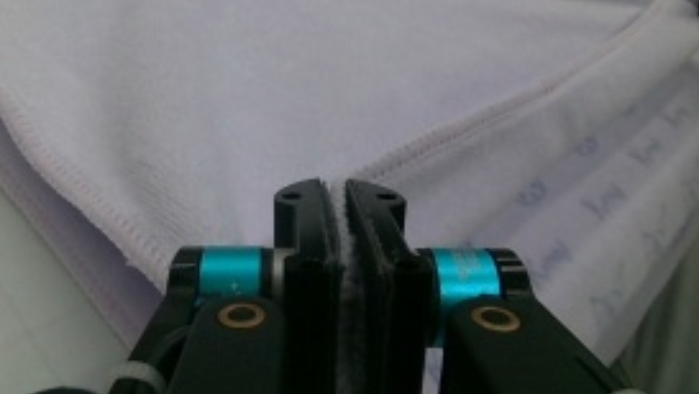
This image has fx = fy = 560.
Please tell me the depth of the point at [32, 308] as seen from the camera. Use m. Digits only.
0.125

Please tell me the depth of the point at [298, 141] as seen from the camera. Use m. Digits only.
0.181

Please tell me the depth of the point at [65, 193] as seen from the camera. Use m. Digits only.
0.116

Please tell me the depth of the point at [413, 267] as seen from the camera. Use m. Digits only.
0.080

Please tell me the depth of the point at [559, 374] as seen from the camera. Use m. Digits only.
0.064

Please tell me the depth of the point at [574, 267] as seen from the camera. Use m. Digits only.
0.195

